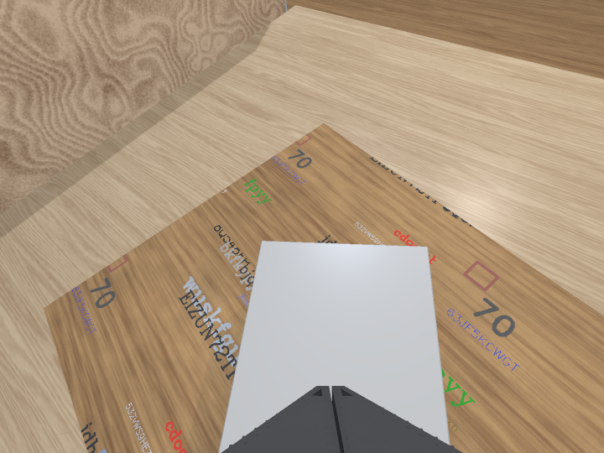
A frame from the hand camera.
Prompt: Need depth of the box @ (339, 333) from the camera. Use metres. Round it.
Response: about 0.21 metres

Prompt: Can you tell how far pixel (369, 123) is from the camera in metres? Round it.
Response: about 0.42 metres

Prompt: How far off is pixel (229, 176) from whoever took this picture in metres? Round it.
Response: about 0.40 metres

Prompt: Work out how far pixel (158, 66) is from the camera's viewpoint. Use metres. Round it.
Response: about 0.52 metres

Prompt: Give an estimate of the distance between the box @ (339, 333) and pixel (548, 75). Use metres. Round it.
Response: about 0.46 metres

